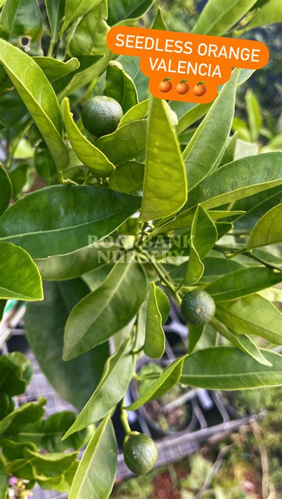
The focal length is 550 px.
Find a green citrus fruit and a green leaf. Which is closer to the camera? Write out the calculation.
Green citrus fruit: pixel (140, 453), depth ≈ 38.9 cm
Green leaf: pixel (52, 343), depth ≈ 44.0 cm
Comparison: 38.9 < 44.0
Closer: green citrus fruit
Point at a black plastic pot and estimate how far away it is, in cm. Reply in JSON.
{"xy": [146, 413], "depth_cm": 97.7}
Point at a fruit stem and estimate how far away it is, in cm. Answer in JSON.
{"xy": [124, 418], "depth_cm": 42.3}
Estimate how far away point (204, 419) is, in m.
1.02
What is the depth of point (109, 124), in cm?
32.4
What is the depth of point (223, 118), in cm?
32.9
